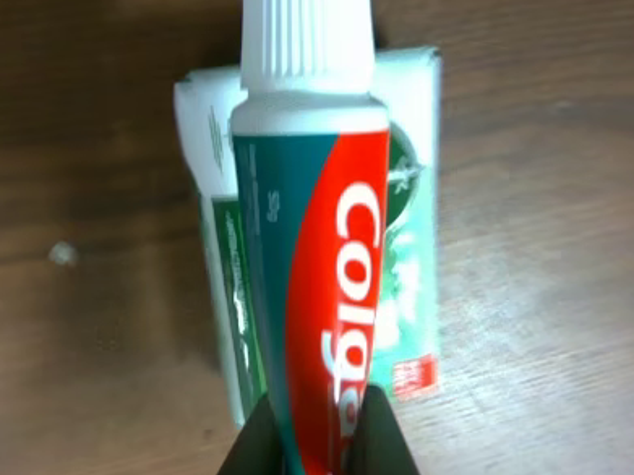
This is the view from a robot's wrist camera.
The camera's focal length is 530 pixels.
The spot at pixel (60, 54) has a depth from the camera of 0.12m.
The camera sees the spot at pixel (284, 193) at a depth of 0.07m.
The z-distance from the camera to the toothpaste tube at (310, 261) is 0.07m.
Measured from the camera, the green-and-white packet at (412, 180) is 0.12m away.
From the camera's viewpoint, the farther of the spot at pixel (305, 349) and the spot at pixel (104, 336) is the spot at pixel (104, 336).
For the spot at pixel (83, 196) versus the spot at pixel (355, 446), closer to the camera is the spot at pixel (355, 446).
Between the spot at pixel (83, 196) and the green-and-white packet at (412, 180), the distance is 0.08m.
